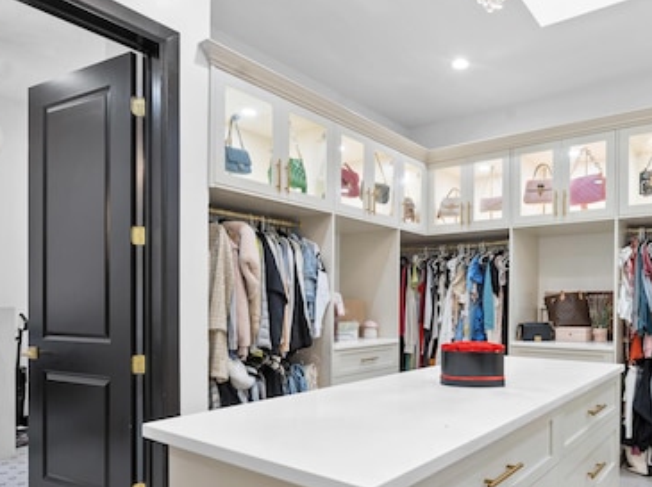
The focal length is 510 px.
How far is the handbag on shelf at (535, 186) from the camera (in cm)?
379.7
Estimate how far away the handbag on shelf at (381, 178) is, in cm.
376.0
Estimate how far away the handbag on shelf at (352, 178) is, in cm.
349.2
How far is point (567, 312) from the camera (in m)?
3.91
